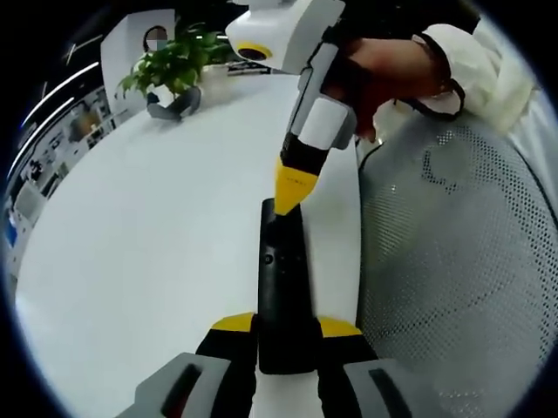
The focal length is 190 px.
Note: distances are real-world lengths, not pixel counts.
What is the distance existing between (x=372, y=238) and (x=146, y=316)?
22.7 cm

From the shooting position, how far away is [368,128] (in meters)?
0.126

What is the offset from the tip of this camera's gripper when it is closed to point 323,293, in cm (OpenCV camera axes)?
(3.0, 0.5, 1.2)

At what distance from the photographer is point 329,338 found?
0.262ft

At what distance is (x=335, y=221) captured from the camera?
180mm

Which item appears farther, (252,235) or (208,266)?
(252,235)

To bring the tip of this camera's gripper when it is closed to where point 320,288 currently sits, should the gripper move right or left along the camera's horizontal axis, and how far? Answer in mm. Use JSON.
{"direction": "right", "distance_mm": 28}

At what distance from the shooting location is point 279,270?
0.121 metres

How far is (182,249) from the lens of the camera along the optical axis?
0.516ft

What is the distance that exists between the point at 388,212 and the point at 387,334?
0.116 m

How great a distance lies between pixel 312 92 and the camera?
8.3cm

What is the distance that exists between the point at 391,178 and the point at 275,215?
133 mm

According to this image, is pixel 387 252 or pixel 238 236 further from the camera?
pixel 238 236

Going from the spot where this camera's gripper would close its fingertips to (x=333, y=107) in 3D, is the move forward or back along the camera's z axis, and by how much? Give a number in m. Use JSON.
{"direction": "back", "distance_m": 0.039}

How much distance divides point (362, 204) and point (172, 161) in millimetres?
301

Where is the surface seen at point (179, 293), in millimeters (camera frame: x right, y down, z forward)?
(-93, 61, 130)

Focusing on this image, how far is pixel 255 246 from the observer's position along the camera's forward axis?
0.161m

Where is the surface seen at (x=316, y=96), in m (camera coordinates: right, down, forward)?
(0.016, -0.070, 0.083)

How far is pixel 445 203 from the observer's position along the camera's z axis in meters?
0.102

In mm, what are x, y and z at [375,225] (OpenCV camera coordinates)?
(89, 3, 174)

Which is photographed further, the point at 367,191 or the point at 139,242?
the point at 367,191

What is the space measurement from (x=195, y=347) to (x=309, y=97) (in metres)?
0.185

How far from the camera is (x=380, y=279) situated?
14.0 cm

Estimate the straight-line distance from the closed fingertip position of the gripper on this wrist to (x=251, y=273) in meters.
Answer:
0.036

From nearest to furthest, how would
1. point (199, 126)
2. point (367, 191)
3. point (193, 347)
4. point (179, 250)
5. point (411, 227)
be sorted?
1. point (193, 347)
2. point (411, 227)
3. point (179, 250)
4. point (367, 191)
5. point (199, 126)

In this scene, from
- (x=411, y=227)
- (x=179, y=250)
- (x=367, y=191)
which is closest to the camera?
(x=411, y=227)

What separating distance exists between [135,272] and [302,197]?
18.1cm
